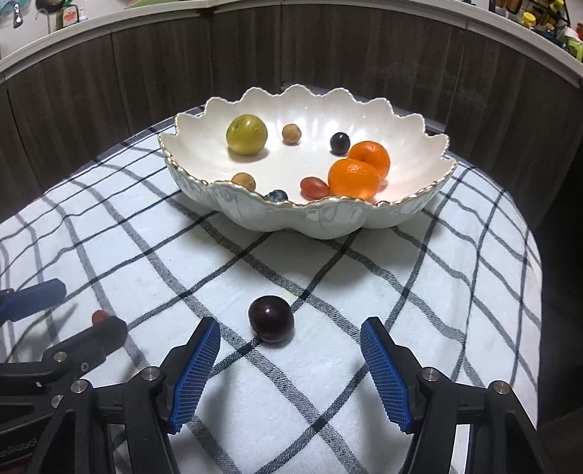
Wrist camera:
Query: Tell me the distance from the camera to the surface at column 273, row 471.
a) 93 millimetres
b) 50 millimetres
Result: a)
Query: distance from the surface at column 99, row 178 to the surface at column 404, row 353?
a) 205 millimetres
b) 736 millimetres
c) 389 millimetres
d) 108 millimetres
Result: c)
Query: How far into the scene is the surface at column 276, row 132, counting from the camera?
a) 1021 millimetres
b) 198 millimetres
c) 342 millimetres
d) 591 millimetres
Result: c)
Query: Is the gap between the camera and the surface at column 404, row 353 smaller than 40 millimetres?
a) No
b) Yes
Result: a)
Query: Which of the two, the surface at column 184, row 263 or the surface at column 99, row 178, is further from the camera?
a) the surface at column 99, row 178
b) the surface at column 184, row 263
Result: a)
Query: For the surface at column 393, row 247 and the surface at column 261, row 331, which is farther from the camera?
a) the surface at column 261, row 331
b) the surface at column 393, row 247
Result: b)
